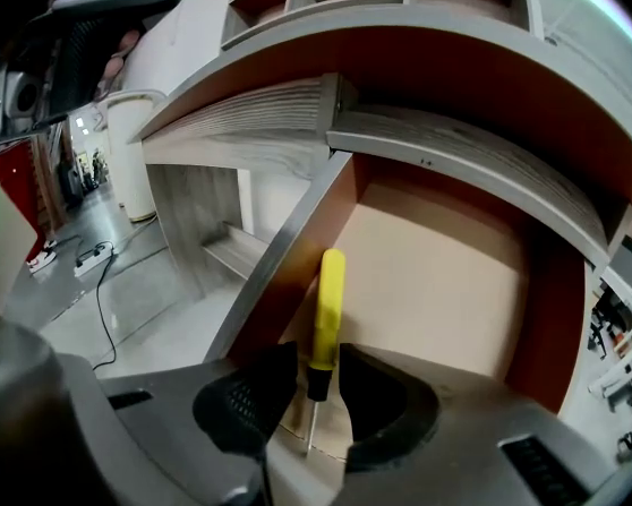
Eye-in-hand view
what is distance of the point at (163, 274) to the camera 61.3cm, roughly.
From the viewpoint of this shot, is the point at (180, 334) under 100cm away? yes
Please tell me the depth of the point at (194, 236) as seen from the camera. Roughly 62.0cm from the viewpoint.
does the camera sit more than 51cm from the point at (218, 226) yes
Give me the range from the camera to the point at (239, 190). Its depth is about 71.5cm.
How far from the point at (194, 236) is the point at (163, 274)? approx 24.1cm
